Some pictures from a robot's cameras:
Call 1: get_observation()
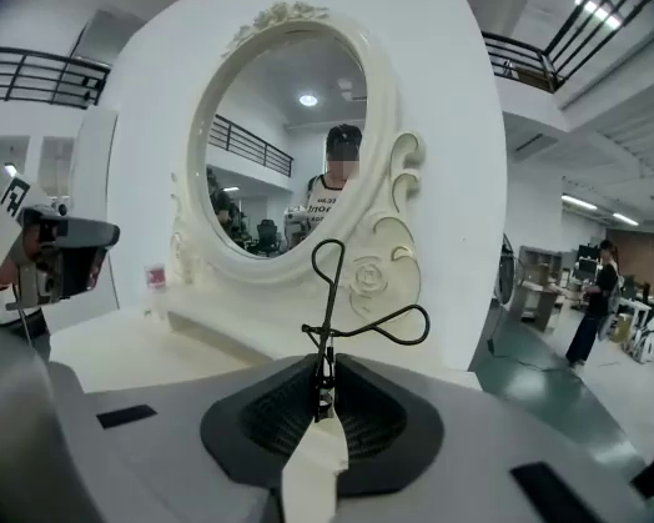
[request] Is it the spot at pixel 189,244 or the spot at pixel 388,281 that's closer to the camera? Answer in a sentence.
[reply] Of the spot at pixel 189,244 and the spot at pixel 388,281, the lower depth value goes to the spot at pixel 388,281.
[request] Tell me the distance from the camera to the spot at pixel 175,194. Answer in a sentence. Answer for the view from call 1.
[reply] In camera coordinates, the spot at pixel 175,194 has a depth of 43.5 cm.
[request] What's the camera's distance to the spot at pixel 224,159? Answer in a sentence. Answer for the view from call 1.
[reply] The spot at pixel 224,159 lies at roughly 41.2 cm from the camera.
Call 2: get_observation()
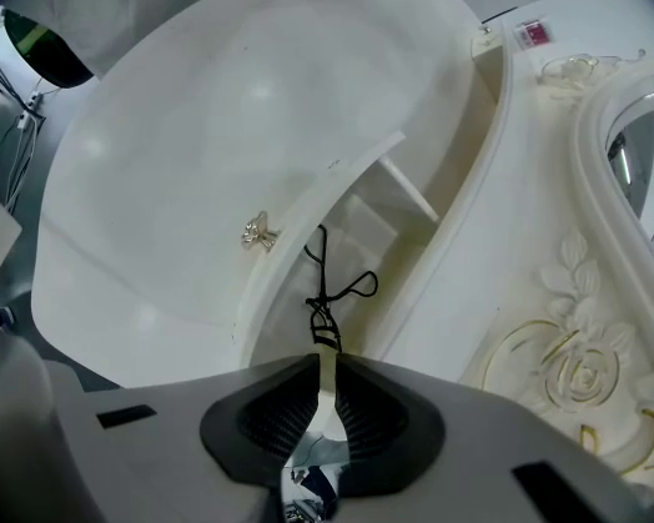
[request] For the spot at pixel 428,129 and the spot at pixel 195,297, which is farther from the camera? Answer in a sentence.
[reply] When the spot at pixel 428,129 and the spot at pixel 195,297 are compared by camera distance, the farther is the spot at pixel 428,129.
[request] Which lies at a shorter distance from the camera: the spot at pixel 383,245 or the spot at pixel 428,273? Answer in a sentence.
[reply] The spot at pixel 383,245 and the spot at pixel 428,273 differ in depth, and the closer of them is the spot at pixel 428,273.
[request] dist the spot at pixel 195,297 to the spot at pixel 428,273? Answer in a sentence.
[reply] In the real scene, the spot at pixel 195,297 and the spot at pixel 428,273 are separated by 15.6 cm, point to point.
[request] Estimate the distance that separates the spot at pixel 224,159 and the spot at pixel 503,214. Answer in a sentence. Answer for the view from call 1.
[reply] The spot at pixel 224,159 and the spot at pixel 503,214 are 62.2 cm apart.
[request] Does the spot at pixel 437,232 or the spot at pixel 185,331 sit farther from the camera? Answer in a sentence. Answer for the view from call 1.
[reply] Comparing how far the spot at pixel 437,232 and the spot at pixel 185,331 are from the camera, the farther is the spot at pixel 185,331.
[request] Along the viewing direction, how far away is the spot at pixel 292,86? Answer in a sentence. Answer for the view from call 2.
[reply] The distance between the lens and the spot at pixel 292,86 is 11.4 cm.
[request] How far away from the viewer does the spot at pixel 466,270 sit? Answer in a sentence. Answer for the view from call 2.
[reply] The z-distance from the camera to the spot at pixel 466,270 is 9.8 cm.
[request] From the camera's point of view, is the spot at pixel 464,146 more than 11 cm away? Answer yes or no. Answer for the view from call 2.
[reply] yes
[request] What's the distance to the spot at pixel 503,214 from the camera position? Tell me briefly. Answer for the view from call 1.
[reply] The depth of the spot at pixel 503,214 is 24.9 cm.
